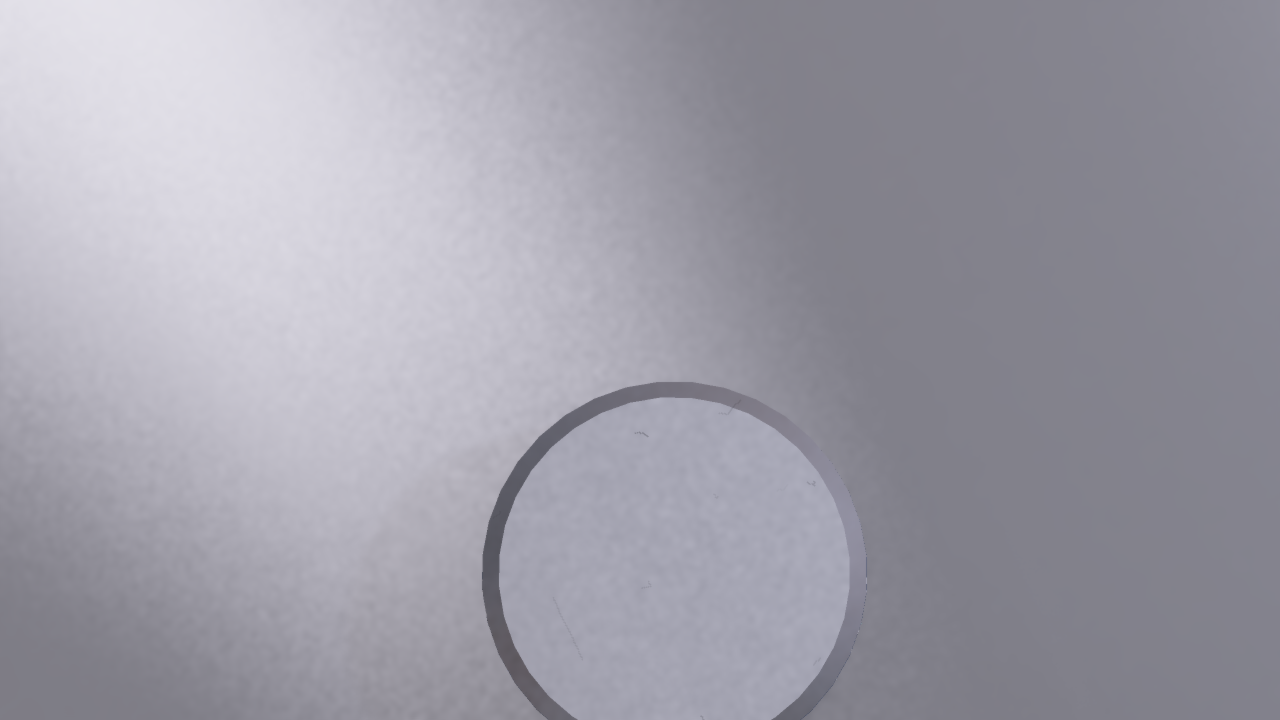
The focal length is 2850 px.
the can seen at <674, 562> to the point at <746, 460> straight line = 27 millimetres
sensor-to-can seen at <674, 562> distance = 624 millimetres
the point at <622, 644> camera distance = 622 millimetres
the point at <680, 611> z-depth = 622 millimetres
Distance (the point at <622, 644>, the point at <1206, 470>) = 145 millimetres
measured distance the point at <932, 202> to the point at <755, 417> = 77 millimetres
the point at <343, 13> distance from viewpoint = 677 millimetres
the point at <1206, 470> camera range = 659 millimetres
